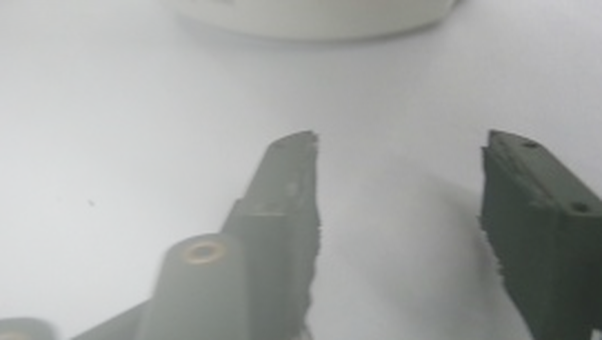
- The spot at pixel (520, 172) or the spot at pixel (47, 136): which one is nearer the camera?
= spot at pixel (520, 172)
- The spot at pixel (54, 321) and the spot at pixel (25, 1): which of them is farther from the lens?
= spot at pixel (25, 1)
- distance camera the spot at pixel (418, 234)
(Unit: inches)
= 4.6
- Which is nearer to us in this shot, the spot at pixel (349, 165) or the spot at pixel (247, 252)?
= spot at pixel (247, 252)
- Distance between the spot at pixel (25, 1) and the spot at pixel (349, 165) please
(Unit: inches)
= 5.1
